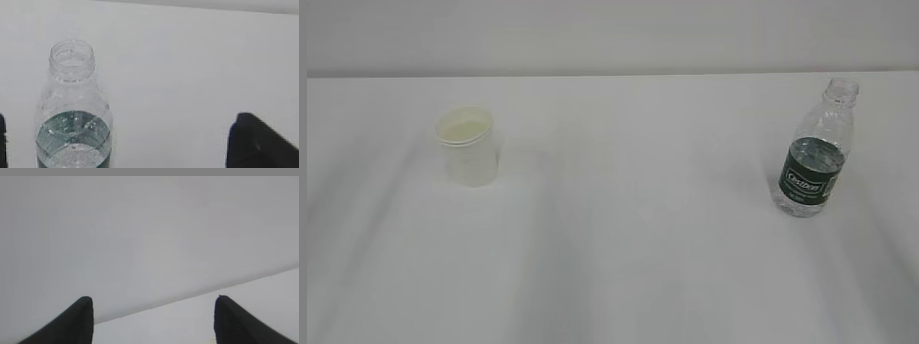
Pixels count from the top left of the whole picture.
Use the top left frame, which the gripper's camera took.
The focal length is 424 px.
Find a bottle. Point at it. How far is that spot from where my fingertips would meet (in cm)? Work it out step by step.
Where the fingertips would meet: at (114, 128), depth ≈ 12.1 cm
Bottle: at (74, 141), depth ≈ 29.9 cm
Forward = object depth − fingertip depth = 29.9 − 12.1 = 17.8 cm
Right of the fingertips ≈ -3.0 cm
Down from the fingertips ≈ 4.6 cm
Straight-line distance = √(forward² + right² + down²) = √(17.8² + (-3.0)² + 4.6²) = 18.6 cm
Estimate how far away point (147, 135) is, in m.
0.435
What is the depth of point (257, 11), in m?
0.631
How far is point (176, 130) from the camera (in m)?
0.441
